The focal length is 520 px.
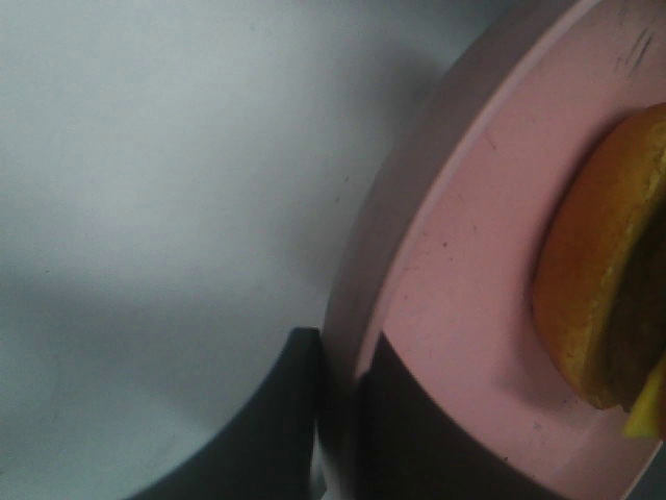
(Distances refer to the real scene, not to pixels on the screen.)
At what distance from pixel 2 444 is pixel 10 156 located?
108 millimetres

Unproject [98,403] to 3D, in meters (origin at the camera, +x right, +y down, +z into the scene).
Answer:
(-0.093, 0.069, 0.208)

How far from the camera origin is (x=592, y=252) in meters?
0.140

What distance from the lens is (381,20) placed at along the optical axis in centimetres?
22.1

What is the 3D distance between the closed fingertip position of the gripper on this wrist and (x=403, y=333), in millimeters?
19

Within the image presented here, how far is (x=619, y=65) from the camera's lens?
0.425 feet

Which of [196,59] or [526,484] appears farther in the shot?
[196,59]

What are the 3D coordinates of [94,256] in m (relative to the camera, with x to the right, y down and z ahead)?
(-0.086, 0.010, 0.188)

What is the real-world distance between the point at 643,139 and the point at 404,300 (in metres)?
0.077

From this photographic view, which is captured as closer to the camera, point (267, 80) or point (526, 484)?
point (526, 484)

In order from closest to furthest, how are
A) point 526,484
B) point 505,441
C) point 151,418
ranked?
point 526,484
point 505,441
point 151,418

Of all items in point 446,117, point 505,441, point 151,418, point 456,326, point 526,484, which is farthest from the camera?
point 151,418

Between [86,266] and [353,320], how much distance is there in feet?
0.431

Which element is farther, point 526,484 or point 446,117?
point 446,117

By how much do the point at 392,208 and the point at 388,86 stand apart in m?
0.156

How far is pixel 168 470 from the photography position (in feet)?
0.782

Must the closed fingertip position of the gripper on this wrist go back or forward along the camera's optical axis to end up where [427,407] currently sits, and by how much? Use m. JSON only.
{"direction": "back", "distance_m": 0.038}

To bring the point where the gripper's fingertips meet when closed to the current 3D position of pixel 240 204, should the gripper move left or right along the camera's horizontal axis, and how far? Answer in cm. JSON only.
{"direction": "left", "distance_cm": 3.8}

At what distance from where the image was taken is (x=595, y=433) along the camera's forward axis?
17.9cm

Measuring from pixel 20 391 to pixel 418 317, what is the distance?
0.153m

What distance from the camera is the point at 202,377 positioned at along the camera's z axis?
0.760 feet

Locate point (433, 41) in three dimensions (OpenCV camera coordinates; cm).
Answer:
(4.6, -8.6, 24.0)

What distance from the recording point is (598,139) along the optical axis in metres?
0.143

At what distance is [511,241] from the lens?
142 millimetres

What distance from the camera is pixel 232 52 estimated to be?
0.192 metres

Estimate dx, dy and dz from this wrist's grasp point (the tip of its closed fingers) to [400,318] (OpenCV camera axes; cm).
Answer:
(1.6, -1.0, 0.4)

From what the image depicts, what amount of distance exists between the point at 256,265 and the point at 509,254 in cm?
11.8
